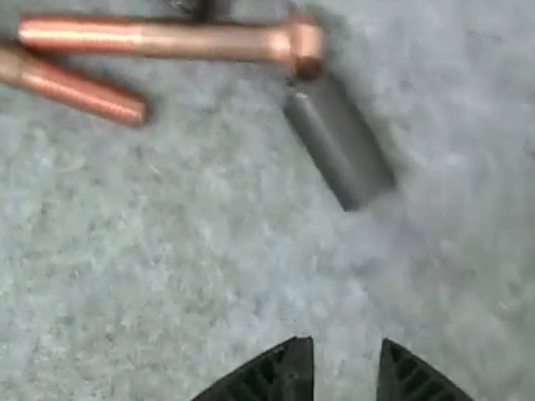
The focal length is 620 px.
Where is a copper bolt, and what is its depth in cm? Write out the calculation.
Position in the image: (293, 43)
Endpoints: (25, 16), (325, 47)
Span in pixels = √((325 - 25)² + (47 - 16)²) = 302 px
Actual span ≈ 7.5 cm
Depth = focal length · actual span / span in pixels = 620 · 7.5 / 302 = 15.4 cm
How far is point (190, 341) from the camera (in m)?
0.185
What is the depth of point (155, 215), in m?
0.175
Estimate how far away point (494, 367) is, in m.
0.205
